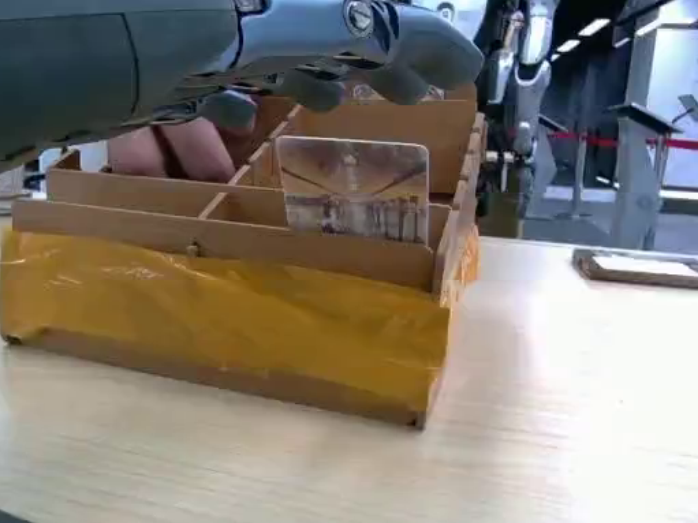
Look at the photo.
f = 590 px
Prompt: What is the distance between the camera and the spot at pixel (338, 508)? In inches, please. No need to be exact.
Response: 7in.

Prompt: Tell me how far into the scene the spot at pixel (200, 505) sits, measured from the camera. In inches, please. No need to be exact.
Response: 6in.

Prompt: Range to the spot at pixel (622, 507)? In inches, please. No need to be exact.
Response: 7in.

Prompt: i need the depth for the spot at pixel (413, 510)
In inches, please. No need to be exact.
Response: 7in.

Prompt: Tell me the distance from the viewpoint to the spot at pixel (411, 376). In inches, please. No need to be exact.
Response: 8in.

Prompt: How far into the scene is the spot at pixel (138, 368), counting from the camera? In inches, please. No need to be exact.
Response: 9in.

